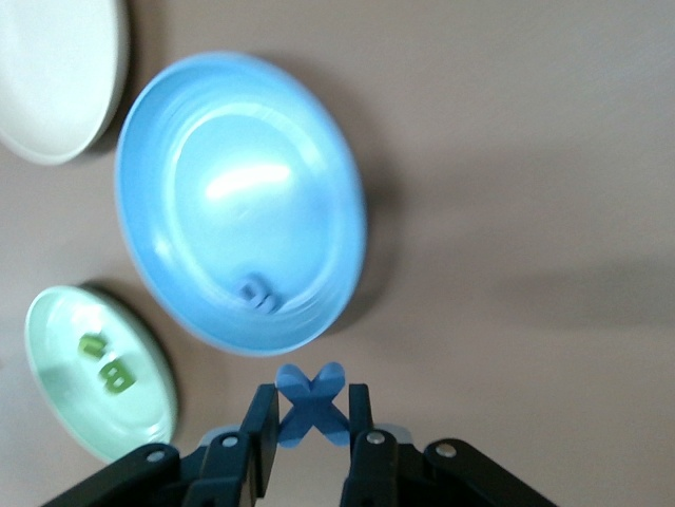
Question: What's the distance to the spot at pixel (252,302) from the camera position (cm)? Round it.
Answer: That's 30 cm.

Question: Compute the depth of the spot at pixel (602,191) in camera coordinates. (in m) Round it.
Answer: The camera is 0.20 m from the spot at pixel (602,191).

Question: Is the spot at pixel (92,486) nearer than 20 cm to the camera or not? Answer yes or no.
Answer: yes

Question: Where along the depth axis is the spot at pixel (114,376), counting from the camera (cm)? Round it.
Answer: I'd estimate 40 cm.

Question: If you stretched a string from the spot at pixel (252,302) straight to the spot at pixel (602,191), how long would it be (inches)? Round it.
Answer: I get 9 in.

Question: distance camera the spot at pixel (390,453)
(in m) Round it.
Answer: Somewhere near 0.11 m.

